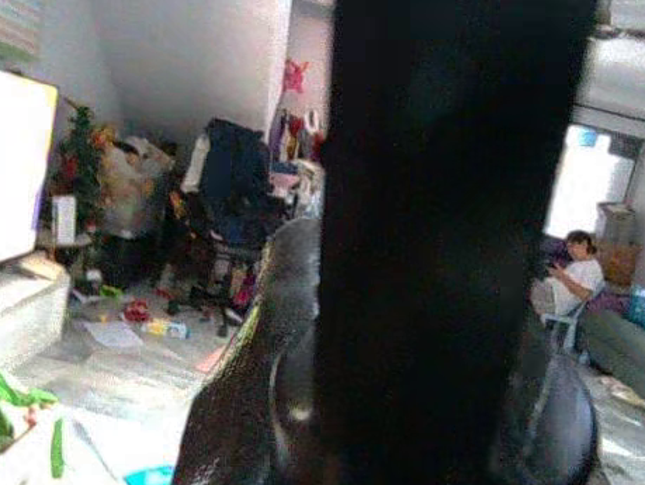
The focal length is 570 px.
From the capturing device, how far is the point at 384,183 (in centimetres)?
5.4

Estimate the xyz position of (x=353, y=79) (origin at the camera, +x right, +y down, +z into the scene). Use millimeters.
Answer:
(3, -15, 53)

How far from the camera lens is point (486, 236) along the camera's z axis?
54 mm

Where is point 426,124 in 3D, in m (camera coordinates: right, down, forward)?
(0.009, -0.011, 0.052)

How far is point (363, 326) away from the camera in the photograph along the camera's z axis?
0.056 meters

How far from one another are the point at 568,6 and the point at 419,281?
28 mm

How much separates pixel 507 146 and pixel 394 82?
12 millimetres

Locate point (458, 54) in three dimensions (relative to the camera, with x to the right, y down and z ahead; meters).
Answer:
(0.012, -0.017, 0.051)

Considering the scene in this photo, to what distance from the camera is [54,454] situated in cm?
111.1

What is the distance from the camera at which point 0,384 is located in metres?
1.049

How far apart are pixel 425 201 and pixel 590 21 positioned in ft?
0.071

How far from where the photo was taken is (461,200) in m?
0.053

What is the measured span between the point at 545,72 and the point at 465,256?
1.8cm

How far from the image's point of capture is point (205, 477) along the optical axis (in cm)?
6.4

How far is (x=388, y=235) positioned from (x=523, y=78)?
0.061ft

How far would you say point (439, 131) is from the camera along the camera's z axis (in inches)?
2.04

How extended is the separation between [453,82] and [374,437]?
35 millimetres

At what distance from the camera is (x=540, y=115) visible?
5.2cm
